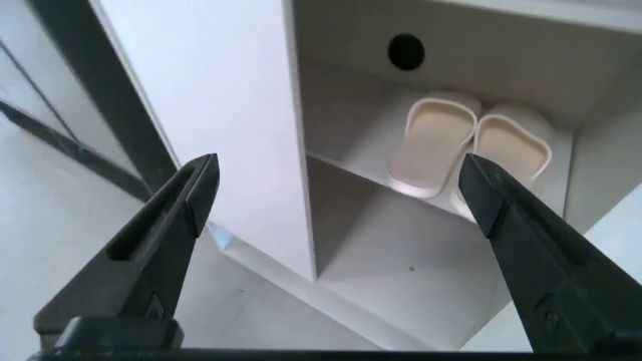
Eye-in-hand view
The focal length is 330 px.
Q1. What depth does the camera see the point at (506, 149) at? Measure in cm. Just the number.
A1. 41.4

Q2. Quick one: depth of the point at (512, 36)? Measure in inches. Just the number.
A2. 17.1

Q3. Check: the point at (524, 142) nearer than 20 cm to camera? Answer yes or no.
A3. No.

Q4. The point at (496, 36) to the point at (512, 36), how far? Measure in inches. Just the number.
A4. 0.8

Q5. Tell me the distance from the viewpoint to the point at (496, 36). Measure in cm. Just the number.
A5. 44.4

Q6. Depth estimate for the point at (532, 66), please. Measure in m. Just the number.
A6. 0.446

